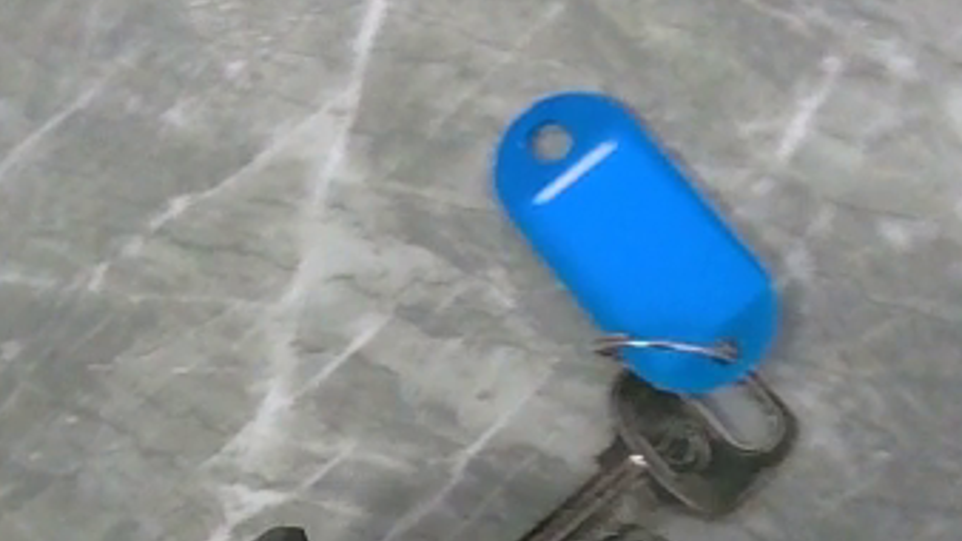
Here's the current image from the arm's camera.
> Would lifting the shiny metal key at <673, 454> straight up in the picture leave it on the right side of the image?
yes
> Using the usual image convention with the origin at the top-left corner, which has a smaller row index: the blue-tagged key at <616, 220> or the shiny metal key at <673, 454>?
the blue-tagged key
